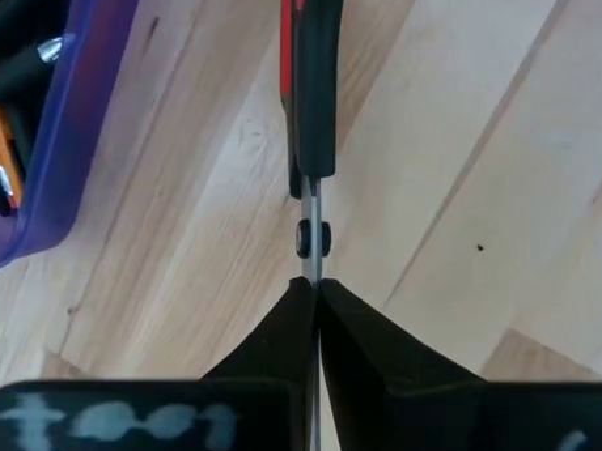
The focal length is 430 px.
Seen from the camera, which is farther off, point (x=26, y=220) or point (x=170, y=144)?
Answer:
Point (x=170, y=144).
Point (x=1, y=50) is how far from the camera? Measure in cm.
Answer:
16 centimeters.
Find the real distance, not the image one, between point (x=141, y=334) and point (x=1, y=50). Measure in cm.
Answer:
13 centimeters.
